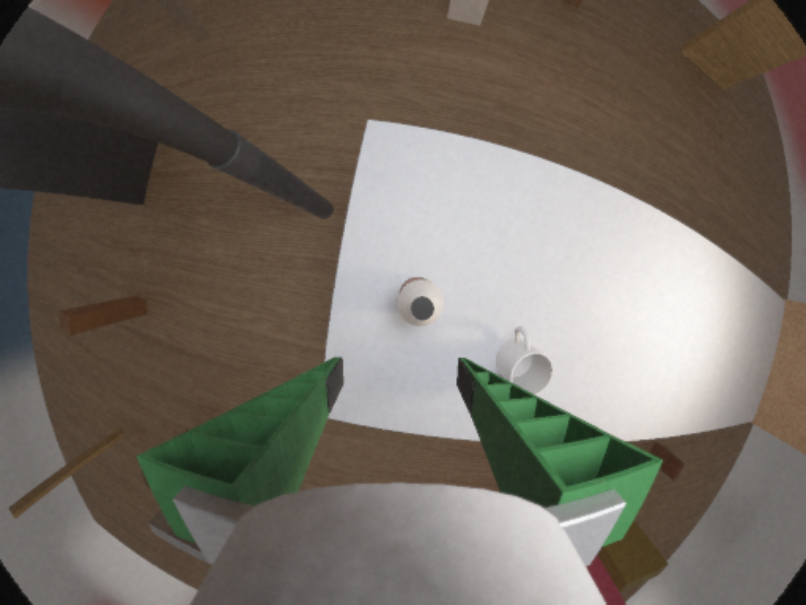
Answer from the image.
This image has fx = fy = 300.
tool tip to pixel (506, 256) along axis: 0.39 m
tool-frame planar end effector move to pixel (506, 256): right by 0.20 m; up by 0.07 m
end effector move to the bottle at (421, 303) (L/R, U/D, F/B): right by 0.03 m; up by 0.01 m; forward by 0.23 m
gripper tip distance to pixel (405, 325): 0.39 m
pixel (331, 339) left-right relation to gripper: left
